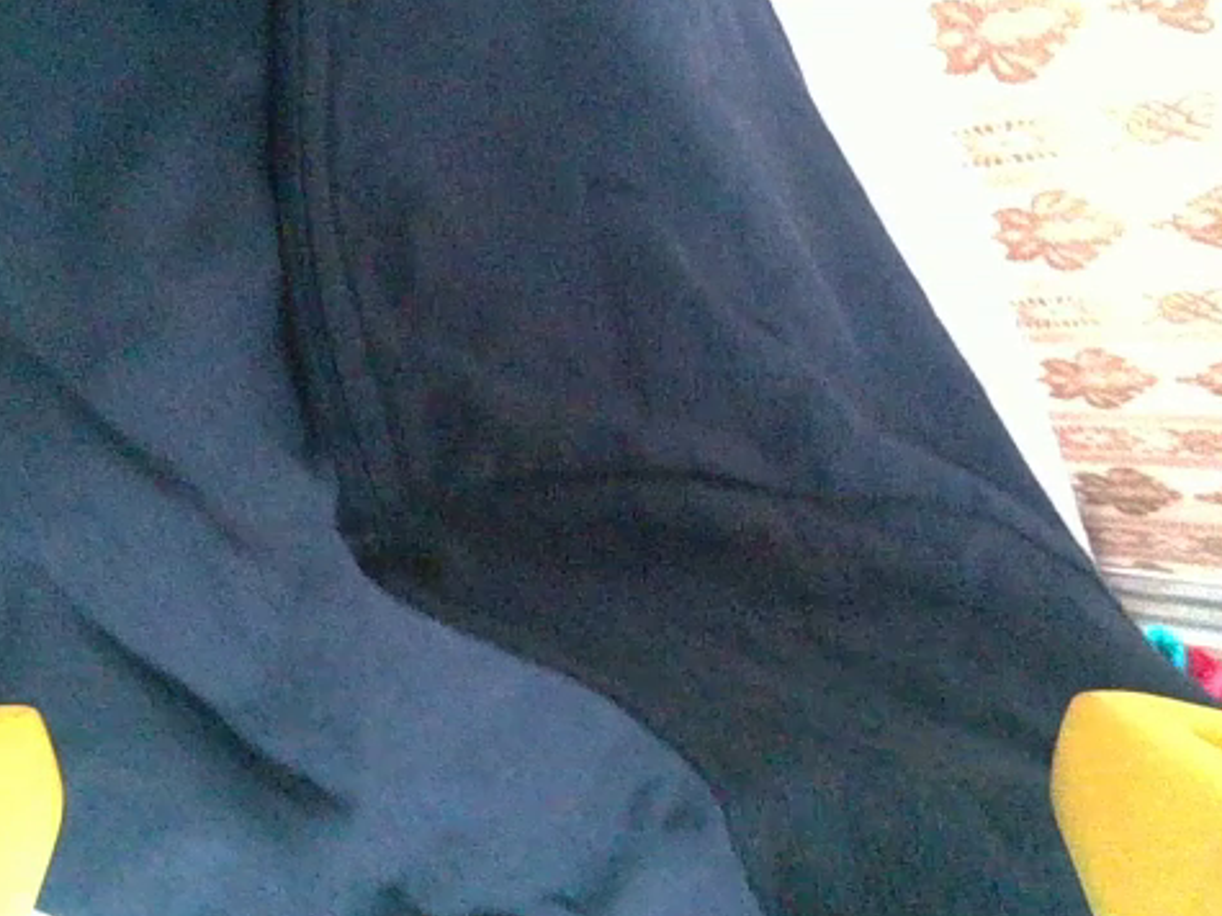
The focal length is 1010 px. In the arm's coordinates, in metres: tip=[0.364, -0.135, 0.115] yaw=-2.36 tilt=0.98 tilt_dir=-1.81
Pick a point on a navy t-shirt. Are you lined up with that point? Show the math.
Navy t-shirt: pixel (474, 405)
Where the gripper would land if lowered straight down: (94, 620)
Offset right in the picture ≈ 0.066 m
Offset up in the picture ≈ 0.030 m
Picture right, in the arm's axes = (cos(yaw), sin(yaw)) = (cos(-2.36), sin(-2.36)) = (-0.710, -0.704)
Picture up, in the arm's axes = (-sin(yaw), cos(yaw)) = (0.704, -0.710)
Move = offset right * picture right + offset up * picture up = 0.066 * (-0.710, -0.704) + 0.030 * (0.704, -0.710) = (-0.026, -0.068) m
Target = tip + move = (0.364, -0.135) + (-0.026, -0.068) = (0.338, -0.203) m
Distance to move = sqrt((-0.026)^2 + (-0.068)^2) = 0.073 m
Lined up (within 0.02 m)? 0.073 >= 0.02, so no
